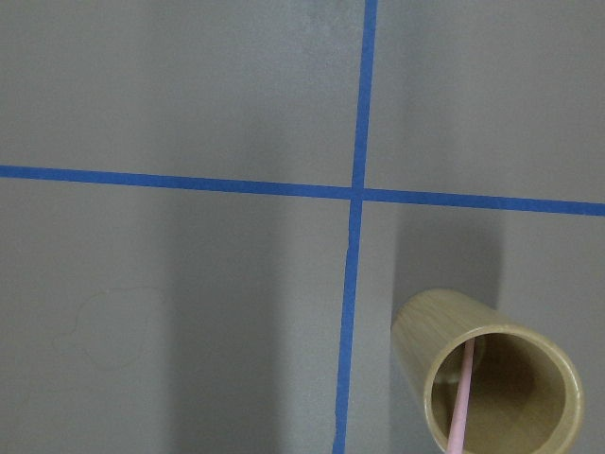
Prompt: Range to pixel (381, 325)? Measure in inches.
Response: 14.0 in

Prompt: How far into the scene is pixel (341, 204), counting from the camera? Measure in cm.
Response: 35.7 cm

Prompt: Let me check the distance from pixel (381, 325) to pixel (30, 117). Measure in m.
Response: 0.341 m

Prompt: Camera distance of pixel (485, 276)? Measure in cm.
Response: 35.1 cm

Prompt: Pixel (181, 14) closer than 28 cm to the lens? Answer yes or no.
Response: no

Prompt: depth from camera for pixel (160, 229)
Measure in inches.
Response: 14.3 in

